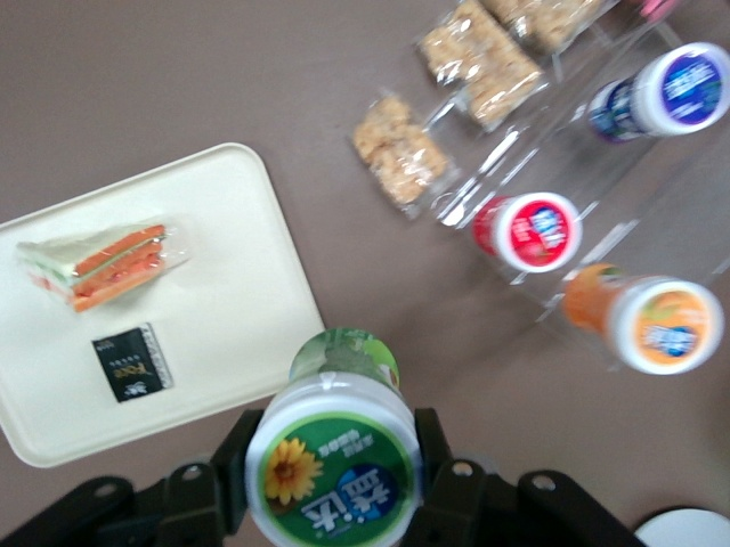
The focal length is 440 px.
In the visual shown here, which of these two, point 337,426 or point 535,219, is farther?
point 535,219

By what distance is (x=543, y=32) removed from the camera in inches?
15.27

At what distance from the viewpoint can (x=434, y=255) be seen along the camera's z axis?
46.8 centimetres

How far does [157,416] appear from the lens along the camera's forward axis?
490 mm

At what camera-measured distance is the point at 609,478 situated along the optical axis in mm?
510

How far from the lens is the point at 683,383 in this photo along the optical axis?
49.3 cm

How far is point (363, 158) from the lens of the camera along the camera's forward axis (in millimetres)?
453

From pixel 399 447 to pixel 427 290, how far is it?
0.351 m

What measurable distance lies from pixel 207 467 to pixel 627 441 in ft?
1.772

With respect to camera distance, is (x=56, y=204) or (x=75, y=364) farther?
(x=75, y=364)

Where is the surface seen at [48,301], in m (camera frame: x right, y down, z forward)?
(-0.347, 0.029, 0.470)

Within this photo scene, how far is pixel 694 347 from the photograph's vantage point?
24.4 centimetres

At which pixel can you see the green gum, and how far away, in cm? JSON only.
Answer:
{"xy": [332, 473], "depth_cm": 12.9}

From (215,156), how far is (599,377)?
482 millimetres

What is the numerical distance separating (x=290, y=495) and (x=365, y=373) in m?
0.043

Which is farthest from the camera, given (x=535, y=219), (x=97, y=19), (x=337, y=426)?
(x=97, y=19)

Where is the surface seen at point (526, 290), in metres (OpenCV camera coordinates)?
(0.169, 0.017, 0.474)

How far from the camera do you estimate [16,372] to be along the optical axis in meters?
0.483
